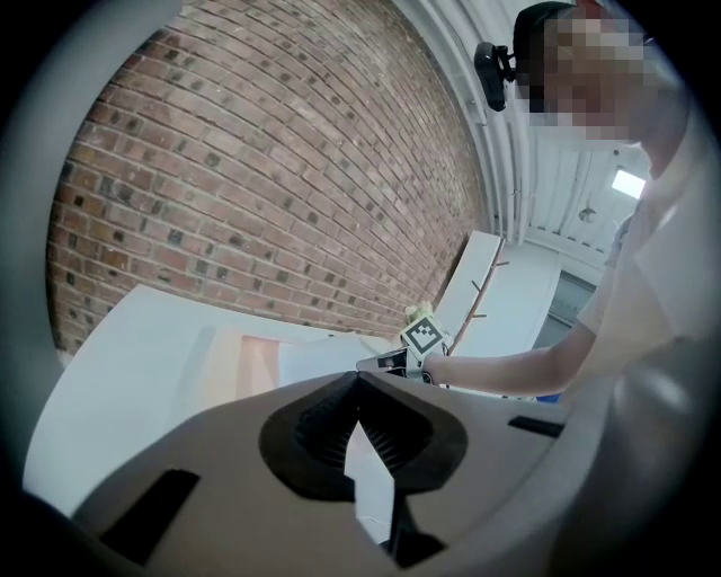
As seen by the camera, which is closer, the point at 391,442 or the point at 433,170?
the point at 391,442

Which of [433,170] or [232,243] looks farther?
[433,170]

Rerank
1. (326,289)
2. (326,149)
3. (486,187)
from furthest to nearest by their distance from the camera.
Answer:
(486,187) → (326,289) → (326,149)

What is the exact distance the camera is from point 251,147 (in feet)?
1.148

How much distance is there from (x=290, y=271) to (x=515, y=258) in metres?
2.940

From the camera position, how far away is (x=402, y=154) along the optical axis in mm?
671

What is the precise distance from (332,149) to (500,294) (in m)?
2.617

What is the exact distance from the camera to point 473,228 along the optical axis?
1.553m

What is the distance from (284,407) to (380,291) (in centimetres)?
89.6

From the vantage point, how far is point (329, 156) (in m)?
0.495

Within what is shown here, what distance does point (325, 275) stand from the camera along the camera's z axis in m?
0.681

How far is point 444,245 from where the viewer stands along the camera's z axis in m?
1.231

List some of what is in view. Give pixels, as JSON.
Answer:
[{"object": "paper", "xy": [320, 363]}]

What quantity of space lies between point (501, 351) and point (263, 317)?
8.628 ft

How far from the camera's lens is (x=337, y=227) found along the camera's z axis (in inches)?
24.81

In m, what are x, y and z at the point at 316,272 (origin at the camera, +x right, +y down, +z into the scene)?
(-0.166, -0.067, 0.649)

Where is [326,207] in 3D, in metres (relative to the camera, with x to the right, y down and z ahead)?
(-0.116, -0.294, 0.572)

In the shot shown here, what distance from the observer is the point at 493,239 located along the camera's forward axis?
49.41 inches
